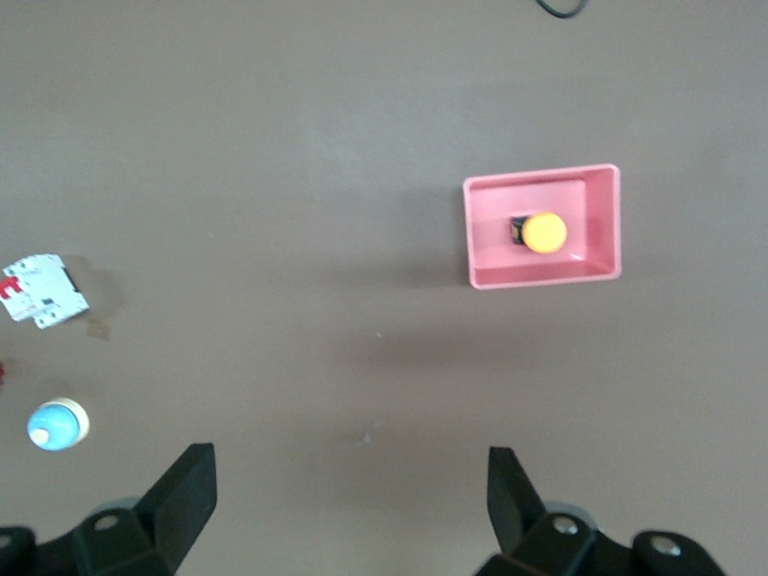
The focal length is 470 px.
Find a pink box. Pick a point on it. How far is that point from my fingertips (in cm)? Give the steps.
Where the fingertips would meet: at (356, 458), depth ≈ 16.4 cm
Pink box: at (582, 192), depth ≈ 50.3 cm
Ahead = object depth - fingertip depth = 50.3 - 16.4 = 33.9 cm
Right of the fingertips ≈ 22.3 cm
Down from the fingertips ≈ -16.6 cm
Total distance = sqrt(ahead^2 + right^2 + down^2) = sqrt(33.9^2 + 22.3^2 + (-16.6)^2) = 43.8 cm
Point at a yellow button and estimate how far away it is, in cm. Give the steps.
Position in the image: (545, 233)
Edges: (522, 232), (567, 232)
Apparent size = 567 - 522 = 45 px
Real size ≈ 4.1 cm
Depth = focal length * real size / apparent size = 470 * 4.1 / 45 = 42.8 cm
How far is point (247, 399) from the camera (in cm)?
57.9
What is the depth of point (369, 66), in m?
0.497
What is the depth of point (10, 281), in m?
0.493
